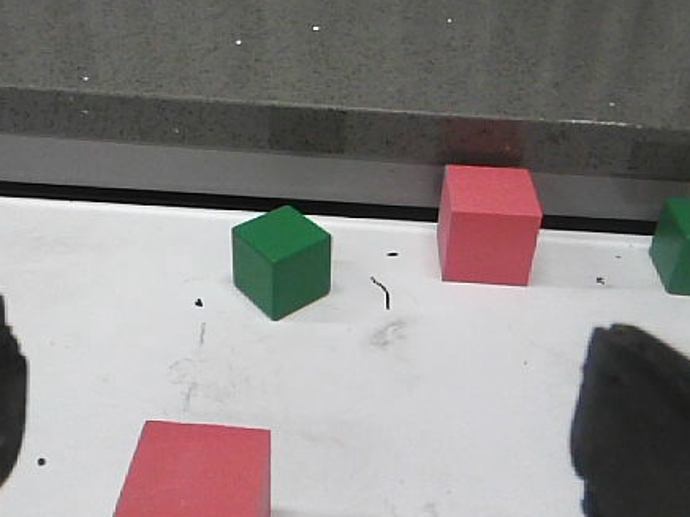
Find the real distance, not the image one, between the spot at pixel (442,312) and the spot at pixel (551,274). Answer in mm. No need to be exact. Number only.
94
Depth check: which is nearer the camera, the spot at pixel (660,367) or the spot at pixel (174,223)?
spot at pixel (660,367)
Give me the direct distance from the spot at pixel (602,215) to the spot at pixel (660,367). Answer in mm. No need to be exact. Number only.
536
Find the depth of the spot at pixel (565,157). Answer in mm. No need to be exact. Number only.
563
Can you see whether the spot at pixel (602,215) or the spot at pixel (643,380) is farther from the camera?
spot at pixel (602,215)
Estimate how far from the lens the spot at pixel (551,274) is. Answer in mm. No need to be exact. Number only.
559
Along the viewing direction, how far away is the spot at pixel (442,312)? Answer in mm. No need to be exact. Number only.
520
